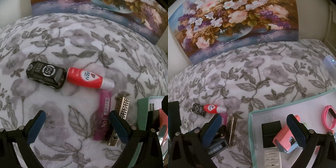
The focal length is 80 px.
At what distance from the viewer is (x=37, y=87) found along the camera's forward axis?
116 millimetres

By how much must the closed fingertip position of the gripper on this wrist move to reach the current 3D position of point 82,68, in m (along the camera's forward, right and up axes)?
(0.006, 0.010, 0.069)

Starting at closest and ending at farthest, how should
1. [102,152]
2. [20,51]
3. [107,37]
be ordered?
1. [102,152]
2. [20,51]
3. [107,37]

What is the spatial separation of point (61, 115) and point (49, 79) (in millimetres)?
55

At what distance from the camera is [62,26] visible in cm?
16.8

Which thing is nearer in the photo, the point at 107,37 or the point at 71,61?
the point at 71,61

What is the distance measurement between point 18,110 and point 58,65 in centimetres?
11.0

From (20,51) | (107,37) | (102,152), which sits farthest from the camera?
(107,37)

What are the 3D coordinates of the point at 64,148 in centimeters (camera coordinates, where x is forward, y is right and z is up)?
(9.2, -2.8, -10.2)

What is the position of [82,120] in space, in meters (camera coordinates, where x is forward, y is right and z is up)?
(0.111, -0.001, -0.056)

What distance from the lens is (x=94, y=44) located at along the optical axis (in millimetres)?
157

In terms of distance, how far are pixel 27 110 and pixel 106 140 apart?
0.141 m

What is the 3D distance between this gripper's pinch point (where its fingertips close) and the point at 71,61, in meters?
0.082

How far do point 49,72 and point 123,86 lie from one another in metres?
0.128

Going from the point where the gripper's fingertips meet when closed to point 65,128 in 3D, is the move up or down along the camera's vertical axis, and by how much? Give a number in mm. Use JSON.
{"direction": "down", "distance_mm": 24}

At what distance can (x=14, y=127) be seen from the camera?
8.5 cm

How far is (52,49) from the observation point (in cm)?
13.9

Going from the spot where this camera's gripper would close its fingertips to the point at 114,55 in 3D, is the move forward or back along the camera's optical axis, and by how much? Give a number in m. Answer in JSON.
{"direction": "forward", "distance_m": 0.028}

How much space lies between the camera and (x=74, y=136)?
102 millimetres

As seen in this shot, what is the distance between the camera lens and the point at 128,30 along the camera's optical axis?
8.61 inches

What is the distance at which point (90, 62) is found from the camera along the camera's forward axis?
0.140 m

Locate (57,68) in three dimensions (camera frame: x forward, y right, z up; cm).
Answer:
(10.4, -3.6, 2.1)

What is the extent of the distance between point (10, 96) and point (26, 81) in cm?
4.9

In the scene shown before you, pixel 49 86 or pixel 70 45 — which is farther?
pixel 70 45

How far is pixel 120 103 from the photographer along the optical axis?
4.41 inches

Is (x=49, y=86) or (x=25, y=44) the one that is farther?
(x=25, y=44)

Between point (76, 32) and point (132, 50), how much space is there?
0.500 ft
